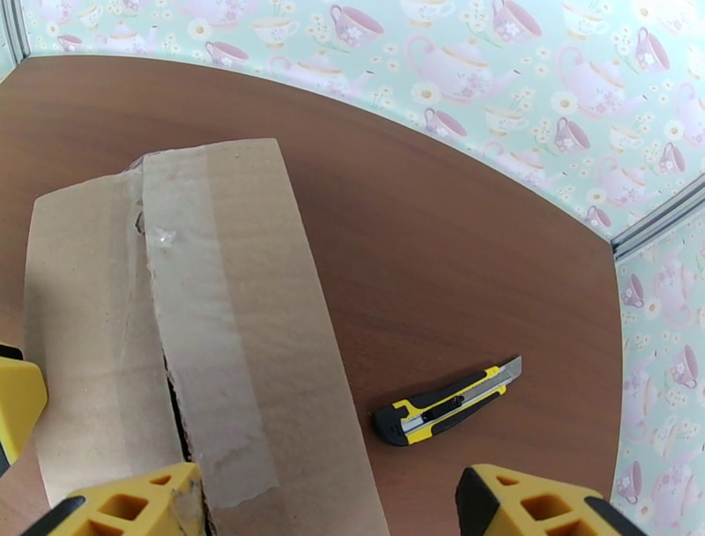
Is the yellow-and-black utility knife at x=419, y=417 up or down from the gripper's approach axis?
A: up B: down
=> B: down
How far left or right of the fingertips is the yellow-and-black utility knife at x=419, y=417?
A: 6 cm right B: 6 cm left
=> A: 6 cm right
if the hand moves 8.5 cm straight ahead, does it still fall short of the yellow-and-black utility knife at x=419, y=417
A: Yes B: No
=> A: Yes
